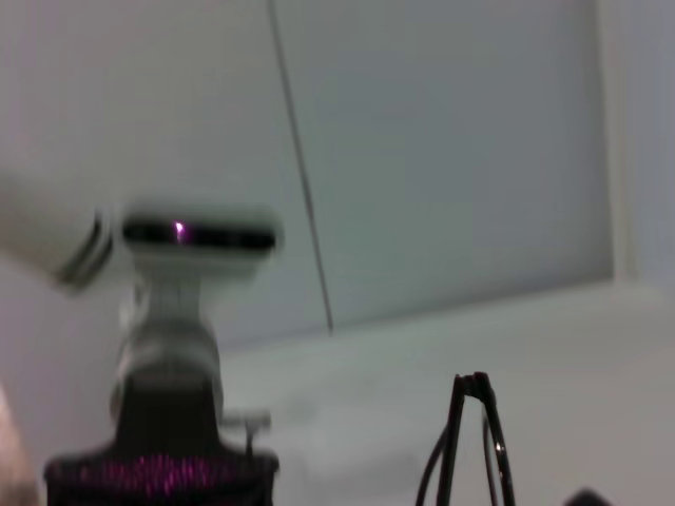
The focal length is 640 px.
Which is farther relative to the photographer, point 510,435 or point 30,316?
point 30,316

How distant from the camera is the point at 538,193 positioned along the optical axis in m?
0.776

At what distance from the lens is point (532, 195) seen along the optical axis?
2.542 ft

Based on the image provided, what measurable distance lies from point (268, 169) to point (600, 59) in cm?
40.6

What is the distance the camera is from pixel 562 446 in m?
0.519

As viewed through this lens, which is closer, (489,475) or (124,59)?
(489,475)

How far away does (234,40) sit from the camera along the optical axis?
657 millimetres

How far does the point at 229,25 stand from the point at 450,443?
457mm

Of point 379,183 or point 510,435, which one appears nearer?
point 510,435

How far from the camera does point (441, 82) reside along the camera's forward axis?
0.712 meters

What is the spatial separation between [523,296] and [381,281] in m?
0.191

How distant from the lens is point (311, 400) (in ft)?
2.155

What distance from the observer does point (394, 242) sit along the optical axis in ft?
2.464

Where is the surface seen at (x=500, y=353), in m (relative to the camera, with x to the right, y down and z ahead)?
(0.171, 0.109, 0.704)

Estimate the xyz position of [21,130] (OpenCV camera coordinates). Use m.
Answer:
(-0.321, -0.124, 0.642)

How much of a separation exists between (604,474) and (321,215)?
388 mm

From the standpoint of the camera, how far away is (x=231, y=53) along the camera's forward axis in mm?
659
